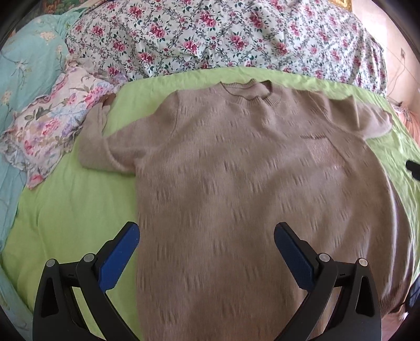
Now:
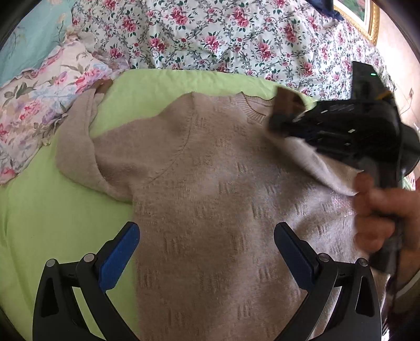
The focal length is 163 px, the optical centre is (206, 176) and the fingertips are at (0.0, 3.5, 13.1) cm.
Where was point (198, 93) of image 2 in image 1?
[182, 90]
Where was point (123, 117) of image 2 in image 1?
[127, 120]
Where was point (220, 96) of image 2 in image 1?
[201, 89]
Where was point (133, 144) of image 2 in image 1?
[136, 137]
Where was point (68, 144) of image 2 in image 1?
[87, 146]
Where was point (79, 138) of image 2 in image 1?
[95, 140]
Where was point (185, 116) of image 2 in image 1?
[173, 109]
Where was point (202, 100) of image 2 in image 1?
[186, 94]
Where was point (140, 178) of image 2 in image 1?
[142, 157]
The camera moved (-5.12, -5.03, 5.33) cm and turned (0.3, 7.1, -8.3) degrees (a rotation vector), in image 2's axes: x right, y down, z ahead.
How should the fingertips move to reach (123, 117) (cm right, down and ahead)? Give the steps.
Match in image 1: (127, 120)
Lens distortion: large, but it mostly cancels out here
With the camera's turn undone = (127, 120) rotated by (-0.3, -7.1, 8.3) degrees = (110, 104)
Parallax in x = 110 - 123 = -13 px
Pixels from centre = 110 - 206 = -96 px
Depth = (focal length * move right - pixels from centre * move ahead) / parallax = (163 * (-5.12) - (-96) * 5.33) / (-13) = (-834.56 - (-511.68)) / (-13) = -322.88 / (-13) = 24.8 cm
Right of the camera ~ -14.8 cm
Down from the camera ~ -10.3 cm
From the fingertips = (right, down, depth) - fingertips = (-14.8, -10.3, 24.8) - (0.0, 3.5, 13.1) = (-14.8, -13.8, 11.7) cm
If I closed now, would that point be between the fingertips? no
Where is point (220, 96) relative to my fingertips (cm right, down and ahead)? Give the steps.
Match in image 1: (201, 89)
Lens distortion: large, but it mostly cancels out here
With the camera's turn undone = (201, 89) rotated by (-0.3, -7.1, 8.3) degrees = (193, 88)
Parallax in x = 193 - 220 = -27 px
Pixels from centre = 193 - 206 = -13 px
Depth = (focal length * move right - pixels from centre * move ahead) / parallax = (163 * (-5.12) - (-13) * 5.33) / (-27) = (-834.56 - (-69.29)) / (-27) = -765.27 / (-27) = 28.3 cm
Right of the camera ~ 2.5 cm
Down from the camera ~ -15.1 cm
From the fingertips = (right, down, depth) - fingertips = (2.5, -15.1, 28.3) - (0.0, 3.5, 13.1) = (2.5, -18.6, 15.2) cm
If I closed now, would that point be between the fingertips? no
